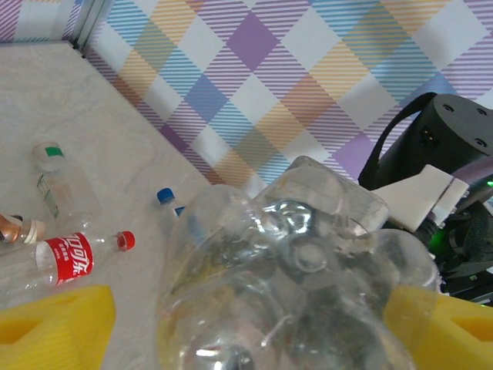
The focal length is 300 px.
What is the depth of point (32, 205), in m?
0.45
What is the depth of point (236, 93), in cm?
71.6
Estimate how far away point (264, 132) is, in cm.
73.8
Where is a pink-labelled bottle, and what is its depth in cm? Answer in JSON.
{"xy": [31, 269], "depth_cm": 40.0}
